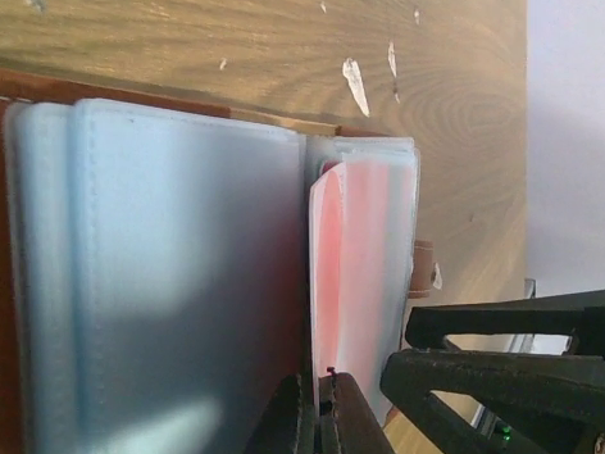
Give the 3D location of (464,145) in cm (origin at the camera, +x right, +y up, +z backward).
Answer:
(9.2, 4.6, -28.3)

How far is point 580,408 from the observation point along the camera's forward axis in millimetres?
126

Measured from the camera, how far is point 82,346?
72 mm

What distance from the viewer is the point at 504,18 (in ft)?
1.24

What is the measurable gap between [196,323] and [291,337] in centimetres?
3.3

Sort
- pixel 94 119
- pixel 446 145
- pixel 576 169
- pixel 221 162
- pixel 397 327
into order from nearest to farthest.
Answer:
pixel 94 119, pixel 221 162, pixel 397 327, pixel 446 145, pixel 576 169

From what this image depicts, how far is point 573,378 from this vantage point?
128mm

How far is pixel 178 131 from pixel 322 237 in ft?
0.14

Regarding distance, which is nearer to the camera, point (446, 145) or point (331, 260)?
point (331, 260)

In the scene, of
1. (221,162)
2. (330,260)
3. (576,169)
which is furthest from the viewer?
(576,169)

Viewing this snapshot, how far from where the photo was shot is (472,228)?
0.31m

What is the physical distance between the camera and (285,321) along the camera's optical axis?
11.5cm

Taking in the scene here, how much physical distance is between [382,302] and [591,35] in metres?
0.48

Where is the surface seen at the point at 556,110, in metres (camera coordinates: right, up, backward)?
(0.269, 0.123, -0.522)

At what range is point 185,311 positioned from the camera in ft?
0.29

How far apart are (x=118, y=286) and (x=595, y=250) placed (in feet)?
1.87

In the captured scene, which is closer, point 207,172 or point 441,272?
point 207,172

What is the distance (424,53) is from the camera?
215 mm

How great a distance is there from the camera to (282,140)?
0.362 ft

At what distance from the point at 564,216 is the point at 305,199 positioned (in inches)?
19.99

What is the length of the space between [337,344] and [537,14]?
0.52 metres

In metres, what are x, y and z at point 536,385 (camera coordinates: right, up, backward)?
(0.063, -0.042, -0.132)

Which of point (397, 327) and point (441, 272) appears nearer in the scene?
point (397, 327)
